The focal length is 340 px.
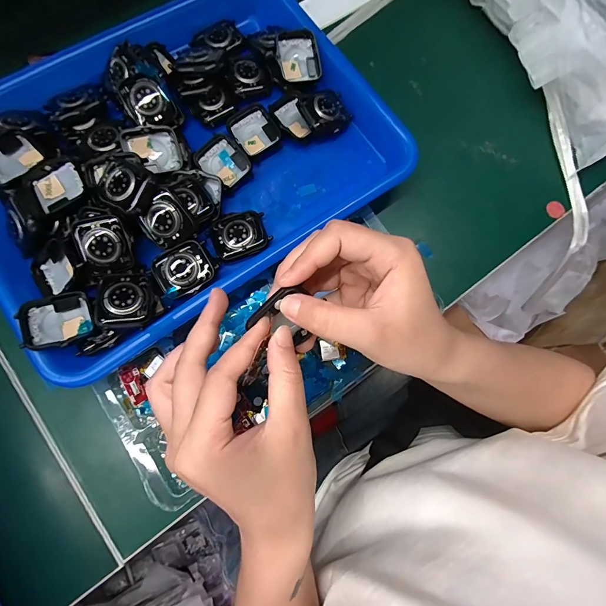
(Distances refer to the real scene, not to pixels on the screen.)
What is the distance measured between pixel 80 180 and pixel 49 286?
82mm

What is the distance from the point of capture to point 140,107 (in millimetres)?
273

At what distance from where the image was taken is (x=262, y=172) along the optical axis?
289 mm

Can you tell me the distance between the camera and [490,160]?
32.5 centimetres

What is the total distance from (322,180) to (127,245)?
16.4cm

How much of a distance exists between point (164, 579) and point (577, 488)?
2.465ft

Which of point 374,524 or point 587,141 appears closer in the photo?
point 374,524

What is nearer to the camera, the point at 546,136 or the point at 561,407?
the point at 561,407

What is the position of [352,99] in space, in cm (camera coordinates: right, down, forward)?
(4.3, -17.8, 29.7)

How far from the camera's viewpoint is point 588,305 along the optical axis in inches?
25.44

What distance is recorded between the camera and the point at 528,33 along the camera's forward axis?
0.32 meters

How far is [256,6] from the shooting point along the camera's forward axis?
32.1 cm

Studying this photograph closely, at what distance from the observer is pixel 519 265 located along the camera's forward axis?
67.1cm

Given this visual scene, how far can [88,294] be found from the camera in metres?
0.24

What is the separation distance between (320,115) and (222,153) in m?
0.09

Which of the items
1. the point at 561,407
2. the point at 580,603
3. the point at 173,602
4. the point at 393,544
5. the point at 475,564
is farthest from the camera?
the point at 173,602

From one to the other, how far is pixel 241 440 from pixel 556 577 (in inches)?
6.36

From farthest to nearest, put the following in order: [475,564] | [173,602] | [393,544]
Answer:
[173,602] > [393,544] > [475,564]

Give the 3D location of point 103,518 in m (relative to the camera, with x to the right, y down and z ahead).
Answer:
(-0.146, 0.157, 0.249)

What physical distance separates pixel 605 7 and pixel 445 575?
17.62 inches

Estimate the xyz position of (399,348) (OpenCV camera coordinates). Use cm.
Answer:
(5.3, 2.5, 18.7)

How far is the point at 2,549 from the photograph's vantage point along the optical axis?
248 millimetres

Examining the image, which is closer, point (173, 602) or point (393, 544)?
point (393, 544)
